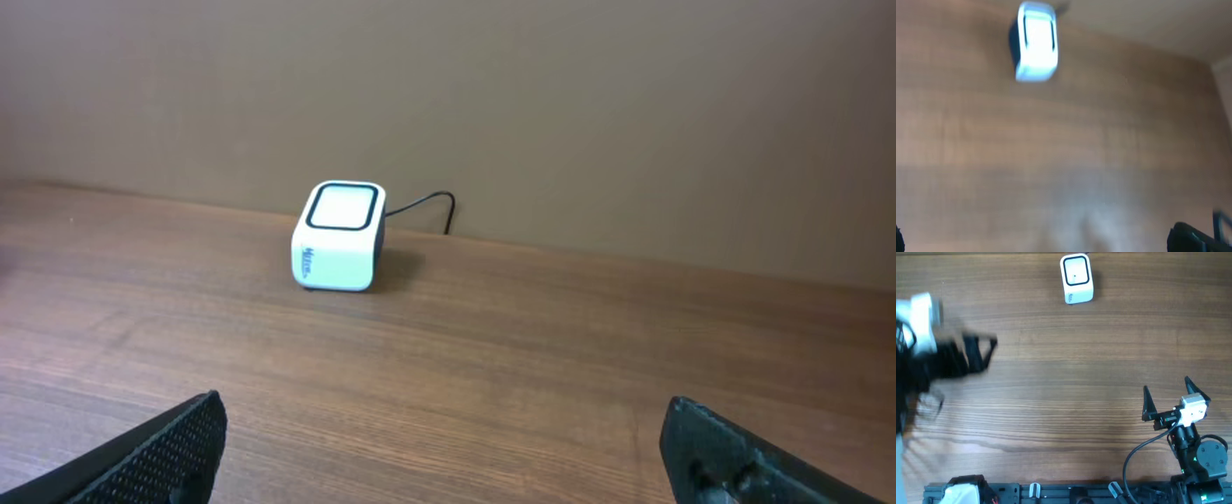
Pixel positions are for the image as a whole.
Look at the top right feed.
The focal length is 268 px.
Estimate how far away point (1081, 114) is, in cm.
62.5
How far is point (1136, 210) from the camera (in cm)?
61.9
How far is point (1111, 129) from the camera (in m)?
0.65
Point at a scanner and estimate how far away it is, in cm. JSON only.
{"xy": [1036, 41], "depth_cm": 53.2}
